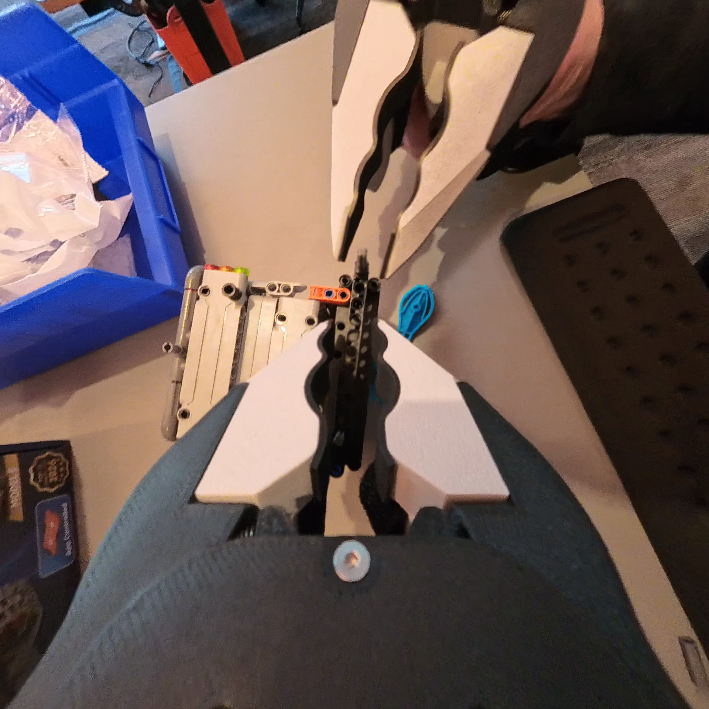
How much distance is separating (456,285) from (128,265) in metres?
0.282

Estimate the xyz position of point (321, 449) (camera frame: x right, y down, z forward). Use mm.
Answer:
(-8, 23, 73)

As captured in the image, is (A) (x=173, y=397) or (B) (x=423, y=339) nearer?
(A) (x=173, y=397)

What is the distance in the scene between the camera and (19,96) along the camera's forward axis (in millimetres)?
224

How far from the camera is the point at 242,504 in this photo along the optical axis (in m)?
0.062

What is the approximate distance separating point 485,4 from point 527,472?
16.7 centimetres

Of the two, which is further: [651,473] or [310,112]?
[310,112]

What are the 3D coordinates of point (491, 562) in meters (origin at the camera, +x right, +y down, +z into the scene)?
(0.023, 0.034, 0.049)

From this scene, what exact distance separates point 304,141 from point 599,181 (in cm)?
147.9

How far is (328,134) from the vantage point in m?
0.275

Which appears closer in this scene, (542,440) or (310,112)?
(542,440)

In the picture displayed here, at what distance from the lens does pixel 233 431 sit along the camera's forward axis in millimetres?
77

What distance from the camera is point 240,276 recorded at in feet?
0.517

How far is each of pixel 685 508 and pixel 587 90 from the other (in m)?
0.261

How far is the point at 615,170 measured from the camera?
1201 millimetres

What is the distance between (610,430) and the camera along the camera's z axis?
20.0 cm

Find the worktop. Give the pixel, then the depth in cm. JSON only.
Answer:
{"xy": [249, 192], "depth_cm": 27.7}

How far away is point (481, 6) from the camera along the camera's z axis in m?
0.117
